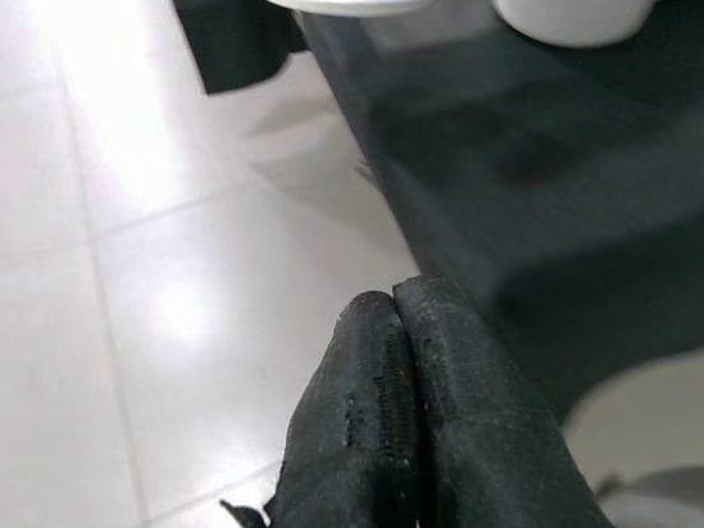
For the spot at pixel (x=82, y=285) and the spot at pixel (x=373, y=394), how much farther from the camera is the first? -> 33.7 inches
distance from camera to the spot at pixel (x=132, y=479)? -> 30.2 inches
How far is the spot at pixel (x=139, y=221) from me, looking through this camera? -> 38.6 inches
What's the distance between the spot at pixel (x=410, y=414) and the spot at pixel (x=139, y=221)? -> 39.7 inches
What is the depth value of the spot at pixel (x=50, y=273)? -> 36.8 inches
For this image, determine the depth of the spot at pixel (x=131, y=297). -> 35.8 inches
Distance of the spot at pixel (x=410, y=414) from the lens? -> 2.5 inches
